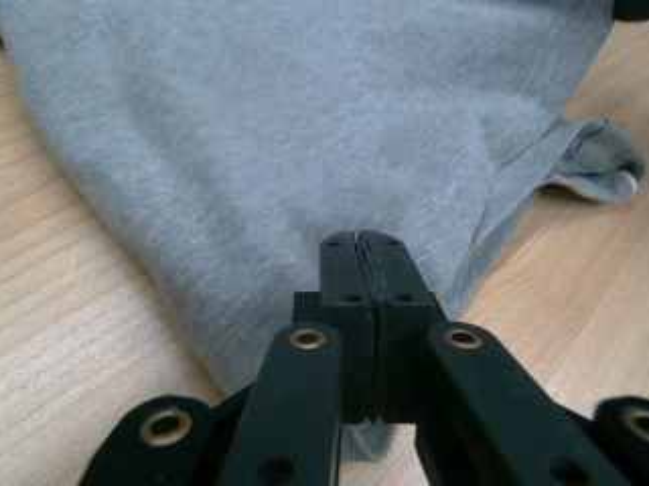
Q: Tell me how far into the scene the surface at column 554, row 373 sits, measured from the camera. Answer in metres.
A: 0.162
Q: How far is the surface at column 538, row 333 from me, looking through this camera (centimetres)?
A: 17.0
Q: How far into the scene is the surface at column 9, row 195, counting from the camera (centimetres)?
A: 14.9
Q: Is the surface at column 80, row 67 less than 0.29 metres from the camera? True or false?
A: true
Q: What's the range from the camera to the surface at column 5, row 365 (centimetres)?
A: 12.1
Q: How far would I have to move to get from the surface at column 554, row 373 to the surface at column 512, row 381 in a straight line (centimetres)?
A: 11.9
